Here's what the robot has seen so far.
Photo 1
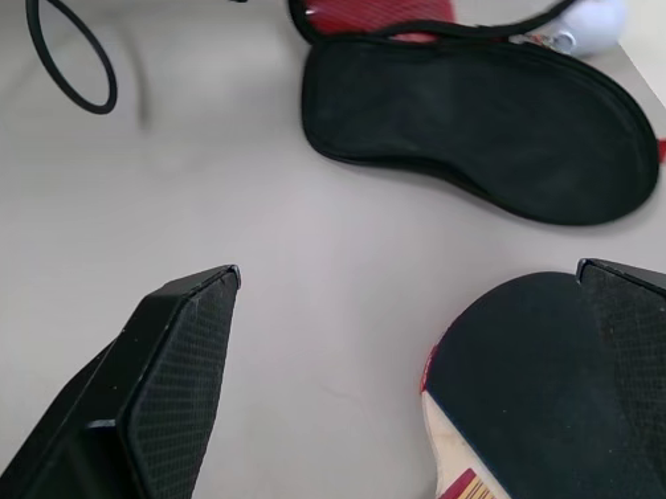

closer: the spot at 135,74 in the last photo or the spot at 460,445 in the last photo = spot at 460,445 in the last photo
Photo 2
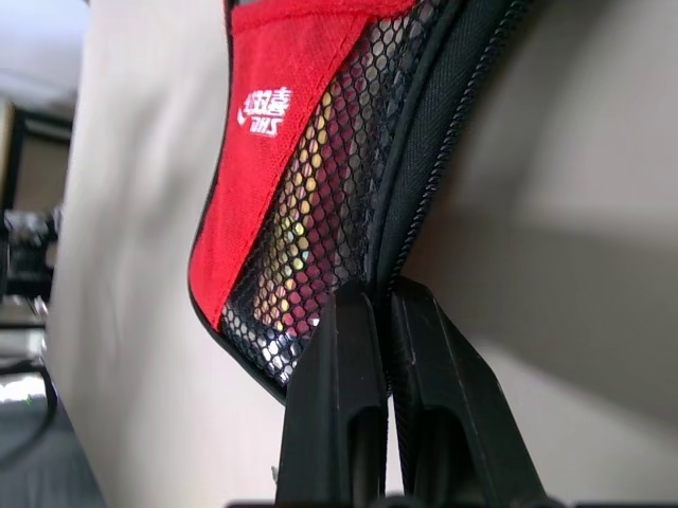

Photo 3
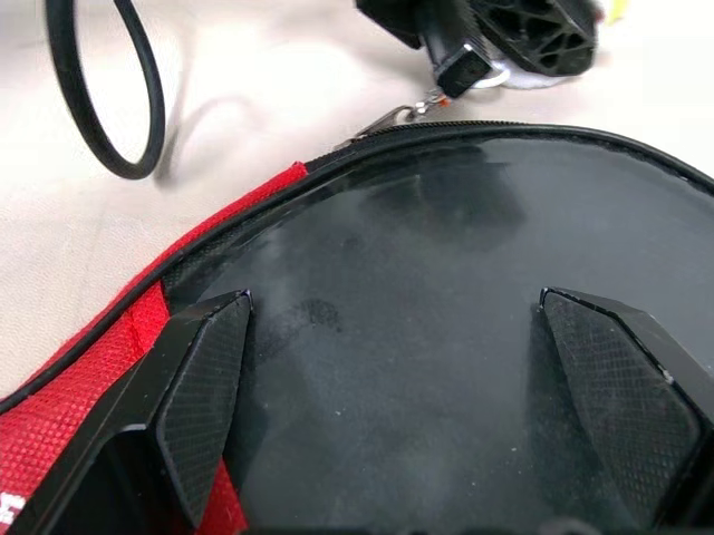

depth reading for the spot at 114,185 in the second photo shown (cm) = 36.5
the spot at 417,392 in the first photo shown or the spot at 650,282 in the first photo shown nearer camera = spot at 650,282 in the first photo shown
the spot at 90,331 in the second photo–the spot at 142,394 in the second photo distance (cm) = 14.0
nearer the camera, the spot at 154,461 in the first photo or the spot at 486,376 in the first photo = spot at 154,461 in the first photo
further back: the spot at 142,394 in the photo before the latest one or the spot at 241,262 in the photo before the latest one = spot at 142,394 in the photo before the latest one
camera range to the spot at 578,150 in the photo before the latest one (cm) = 8.8
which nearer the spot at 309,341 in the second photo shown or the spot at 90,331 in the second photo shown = spot at 309,341 in the second photo shown
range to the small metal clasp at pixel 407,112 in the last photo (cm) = 16.3
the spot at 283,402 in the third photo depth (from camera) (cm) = 9.4
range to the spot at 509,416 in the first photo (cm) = 26.9
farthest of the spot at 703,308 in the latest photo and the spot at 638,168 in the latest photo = spot at 638,168 in the latest photo
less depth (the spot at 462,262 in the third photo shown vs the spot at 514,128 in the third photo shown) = spot at 462,262 in the third photo shown
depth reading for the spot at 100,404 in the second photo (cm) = 34.0
